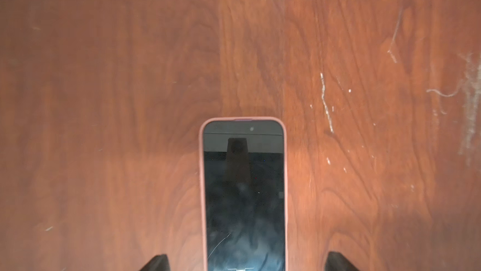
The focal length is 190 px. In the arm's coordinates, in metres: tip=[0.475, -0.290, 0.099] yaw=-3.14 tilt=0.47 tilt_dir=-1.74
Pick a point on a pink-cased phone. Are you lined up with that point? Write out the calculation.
Pink-cased phone: at (248, 117)
Spot straight below the gripper: (242, 213)
Offset right in the image ≈ 0.005 m
Offset up in the image ≈ 0.080 m
Image right, in the arm's axes = (cos(yaw), sin(yaw)) = (cos(-3.14), sin(-3.14)) = (-1.000, -0.002)
Image up, in the arm's axes = (-sin(yaw), cos(yaw)) = (0.002, -1.000)
Move = offset right × image right + offset up × image up = 0.005 × (-1.000, -0.002) + 0.080 × (0.002, -1.000) = (-0.005, -0.080) m
Goal = tip + move = (0.475, -0.290) + (-0.005, -0.080) = (0.470, -0.370) m
Distance to move = √((-0.005)² + (-0.080)²) = 0.080 m
Lined up (within 0.02 m)? 0.080 ≥ 0.02, so no
